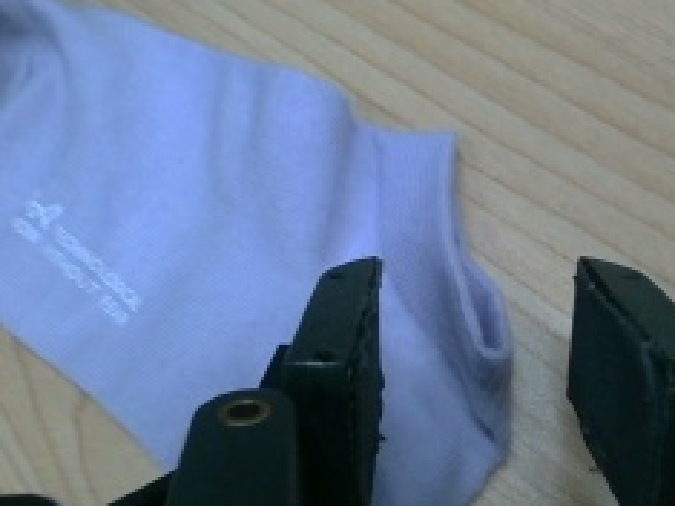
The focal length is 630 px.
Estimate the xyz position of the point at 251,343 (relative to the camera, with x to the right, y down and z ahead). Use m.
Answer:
(-0.016, 0.018, 0.127)

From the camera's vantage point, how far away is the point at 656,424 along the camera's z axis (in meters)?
0.07

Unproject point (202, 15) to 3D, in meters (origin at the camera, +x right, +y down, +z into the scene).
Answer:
(-0.037, -0.066, 0.183)

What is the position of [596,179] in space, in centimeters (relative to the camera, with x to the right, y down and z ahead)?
(5.7, -1.6, 13.2)

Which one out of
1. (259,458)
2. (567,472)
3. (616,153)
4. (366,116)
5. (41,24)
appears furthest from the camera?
(41,24)

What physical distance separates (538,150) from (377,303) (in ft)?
0.23

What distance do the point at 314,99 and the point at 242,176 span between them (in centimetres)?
2.3

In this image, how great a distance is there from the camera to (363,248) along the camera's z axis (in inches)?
5.18

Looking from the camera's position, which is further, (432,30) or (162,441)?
(432,30)

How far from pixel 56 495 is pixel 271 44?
0.12 m

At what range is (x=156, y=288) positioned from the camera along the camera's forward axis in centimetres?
14.0

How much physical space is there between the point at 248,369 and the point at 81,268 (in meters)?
0.05

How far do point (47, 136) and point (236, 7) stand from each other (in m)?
0.06

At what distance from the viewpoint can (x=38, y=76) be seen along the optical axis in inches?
6.90

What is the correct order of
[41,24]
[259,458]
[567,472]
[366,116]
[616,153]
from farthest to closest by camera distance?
[41,24] → [366,116] → [616,153] → [567,472] → [259,458]

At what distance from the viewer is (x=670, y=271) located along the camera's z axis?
0.12 metres

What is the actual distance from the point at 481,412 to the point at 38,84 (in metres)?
0.14

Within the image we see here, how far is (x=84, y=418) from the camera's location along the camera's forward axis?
5.31 inches

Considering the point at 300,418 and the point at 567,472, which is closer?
the point at 300,418

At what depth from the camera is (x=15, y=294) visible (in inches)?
5.84

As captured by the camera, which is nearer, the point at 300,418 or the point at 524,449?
the point at 300,418

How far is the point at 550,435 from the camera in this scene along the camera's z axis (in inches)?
4.35

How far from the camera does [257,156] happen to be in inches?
5.47
